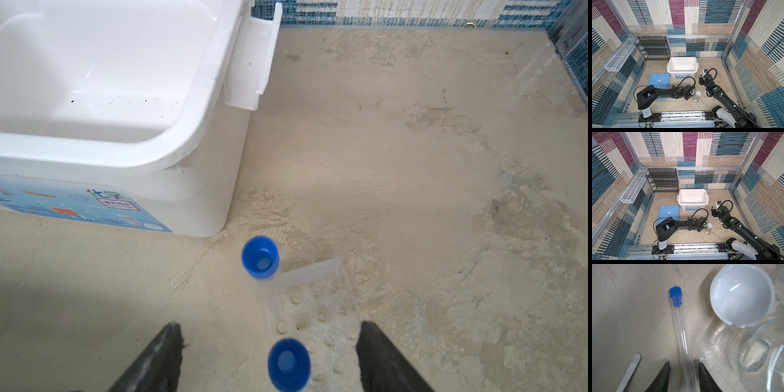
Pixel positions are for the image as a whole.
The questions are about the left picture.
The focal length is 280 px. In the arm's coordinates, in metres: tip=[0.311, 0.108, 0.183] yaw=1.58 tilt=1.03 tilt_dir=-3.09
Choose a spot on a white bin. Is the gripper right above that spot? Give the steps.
White bin: pixel (51, 142)
Going straight down, the gripper lands at: (268, 343)
Gap right in the picture: about -0.108 m
Gap up in the picture: about 0.085 m
Picture right, in the arm's axes = (cos(yaw), sin(yaw)) = (cos(1.58), sin(1.58)) = (-0.009, 1.000)
Picture up, in the arm's axes = (-sin(yaw), cos(yaw)) = (-1.000, -0.009)
Move = gap right * picture right + gap up * picture up = -0.108 * (-0.009, 1.000) + 0.085 * (-1.000, -0.009) = (-0.084, -0.109) m
New position = tip + move = (0.311, 0.108) + (-0.084, -0.109) = (0.227, -0.001) m
Length of the move = sqrt((-0.084)^2 + (-0.109)^2) = 0.138 m
Lined up (within 0.02 m)? 0.138 >= 0.02, so no
